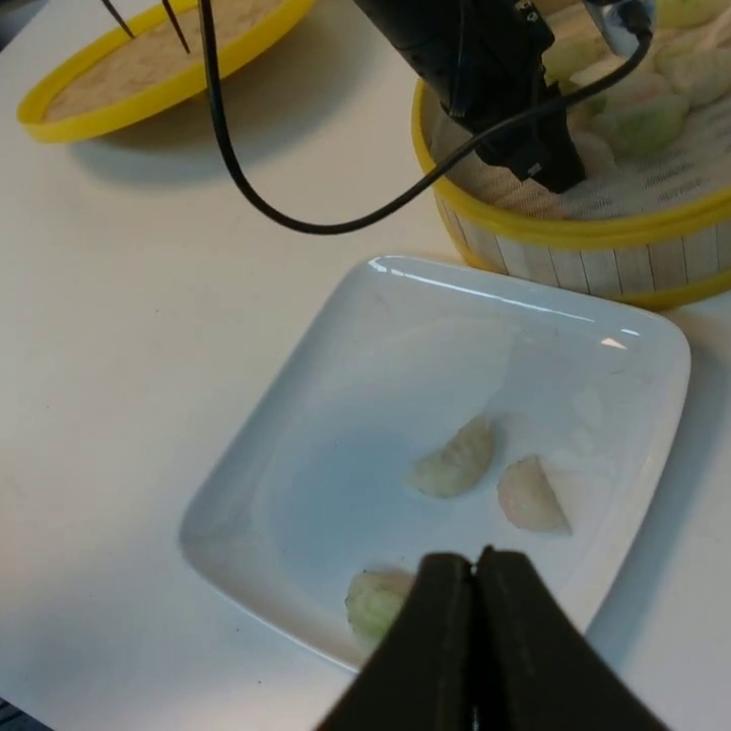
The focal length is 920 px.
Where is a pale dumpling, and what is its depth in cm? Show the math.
Pixel: (447, 473)
Edge pixels: (422, 492), (493, 437)
Span in pixels = √((493 − 422)² + (492 − 437)²) = 90 px
Real span ≈ 4.9 cm
Depth = focal length × real span / span in pixels = 920 × 4.9 / 90 = 50.1 cm
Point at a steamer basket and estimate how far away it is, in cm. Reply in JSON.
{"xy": [659, 260], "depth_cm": 49.7}
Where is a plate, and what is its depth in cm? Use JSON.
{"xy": [438, 343], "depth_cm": 55.5}
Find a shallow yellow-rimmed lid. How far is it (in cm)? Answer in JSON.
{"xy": [85, 125], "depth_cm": 66.1}
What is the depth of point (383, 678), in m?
0.085
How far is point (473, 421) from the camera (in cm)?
50.1
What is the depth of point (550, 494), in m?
0.476
